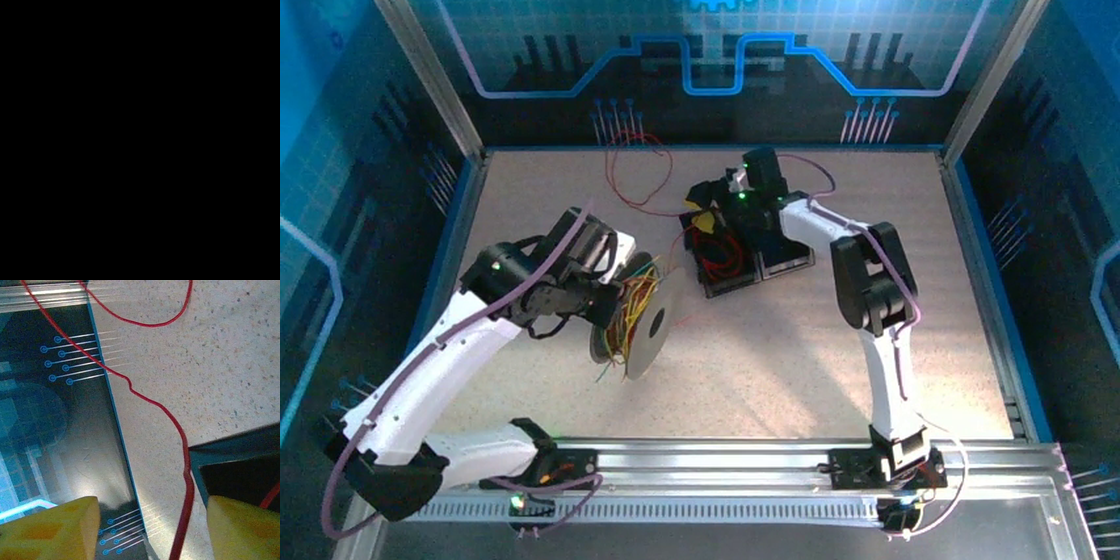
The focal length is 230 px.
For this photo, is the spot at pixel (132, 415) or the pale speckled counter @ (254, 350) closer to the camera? The pale speckled counter @ (254, 350)
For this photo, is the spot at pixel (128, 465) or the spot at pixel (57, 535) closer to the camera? The spot at pixel (57, 535)
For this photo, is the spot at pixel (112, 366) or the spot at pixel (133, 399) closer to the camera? The spot at pixel (133, 399)
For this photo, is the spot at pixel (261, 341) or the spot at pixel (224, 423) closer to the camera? The spot at pixel (261, 341)
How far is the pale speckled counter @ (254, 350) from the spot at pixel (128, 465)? 0.580 m
